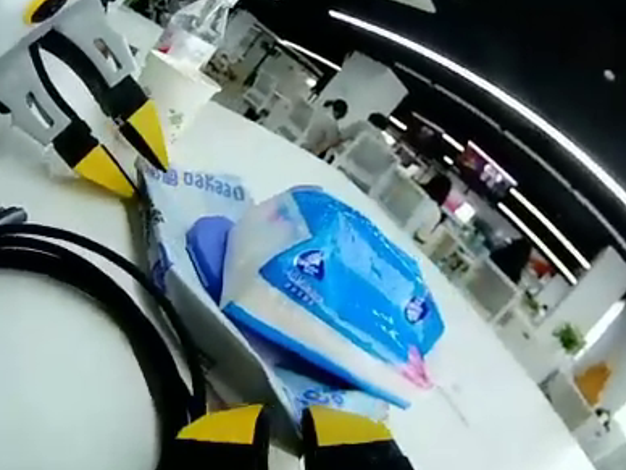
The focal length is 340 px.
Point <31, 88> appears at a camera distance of 13.3 cm.
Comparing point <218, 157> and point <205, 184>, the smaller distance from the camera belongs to point <205, 184>.
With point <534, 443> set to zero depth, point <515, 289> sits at 186.3 cm.
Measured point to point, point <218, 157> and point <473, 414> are 41.7 cm apart.
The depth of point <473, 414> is 29.8 cm.
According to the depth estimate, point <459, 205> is 337.2 cm from the camera.
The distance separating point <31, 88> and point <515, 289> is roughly 272.1 cm.
